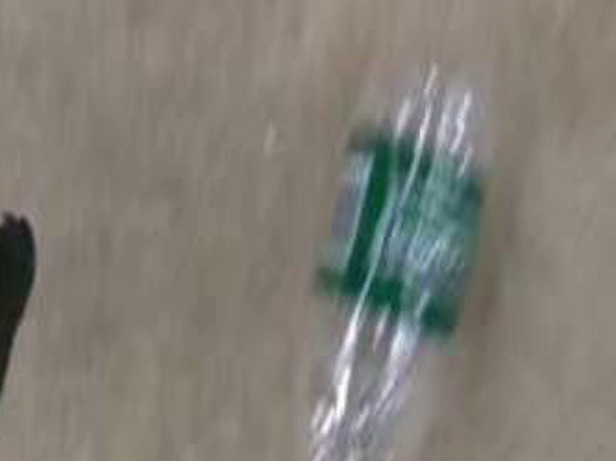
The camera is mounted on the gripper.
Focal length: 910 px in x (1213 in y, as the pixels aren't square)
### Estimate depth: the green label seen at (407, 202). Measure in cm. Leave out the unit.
35.8

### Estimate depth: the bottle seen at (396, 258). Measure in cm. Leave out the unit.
35.6

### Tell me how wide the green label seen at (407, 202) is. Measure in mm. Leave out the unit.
55

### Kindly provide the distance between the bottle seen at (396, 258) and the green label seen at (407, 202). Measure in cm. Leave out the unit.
1.7

